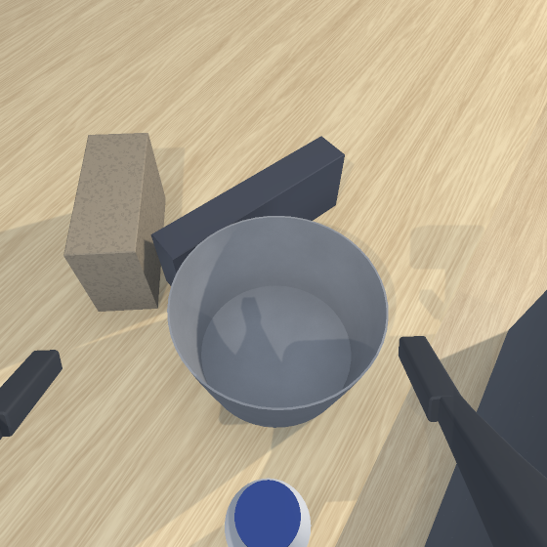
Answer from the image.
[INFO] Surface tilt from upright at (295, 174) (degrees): 90 deg
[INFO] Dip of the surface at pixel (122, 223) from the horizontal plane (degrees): 0 deg
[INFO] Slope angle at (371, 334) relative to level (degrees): 82 deg
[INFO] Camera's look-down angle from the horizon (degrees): 57 deg
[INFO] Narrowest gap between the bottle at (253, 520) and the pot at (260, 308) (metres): 0.039 m
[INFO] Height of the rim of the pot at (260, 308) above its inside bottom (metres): 0.081 m
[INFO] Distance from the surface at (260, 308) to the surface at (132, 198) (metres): 0.138 m
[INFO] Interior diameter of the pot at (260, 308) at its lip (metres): 0.147 m
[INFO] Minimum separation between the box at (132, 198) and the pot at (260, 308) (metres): 0.036 m
